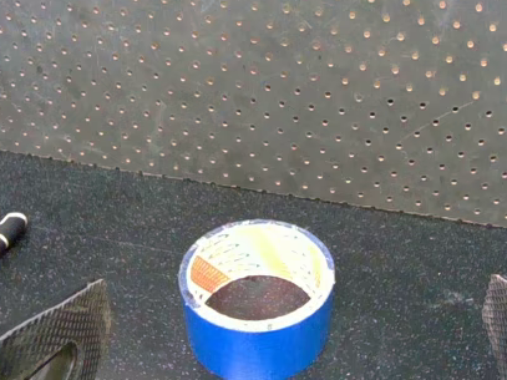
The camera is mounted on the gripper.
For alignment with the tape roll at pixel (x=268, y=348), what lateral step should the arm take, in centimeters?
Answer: Roughly 1.8 centimeters left.
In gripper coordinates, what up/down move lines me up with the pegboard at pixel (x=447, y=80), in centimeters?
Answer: You'd move 2.1 centimeters down.
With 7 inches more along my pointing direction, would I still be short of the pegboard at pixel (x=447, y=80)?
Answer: yes
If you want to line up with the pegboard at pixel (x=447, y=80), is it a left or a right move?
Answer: The pegboard at pixel (x=447, y=80)? right.
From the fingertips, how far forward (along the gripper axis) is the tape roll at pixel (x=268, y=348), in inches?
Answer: 2.8 inches forward.
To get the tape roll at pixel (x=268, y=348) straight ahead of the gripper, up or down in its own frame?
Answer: Shift down.
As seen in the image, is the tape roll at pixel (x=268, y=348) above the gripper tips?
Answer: No.
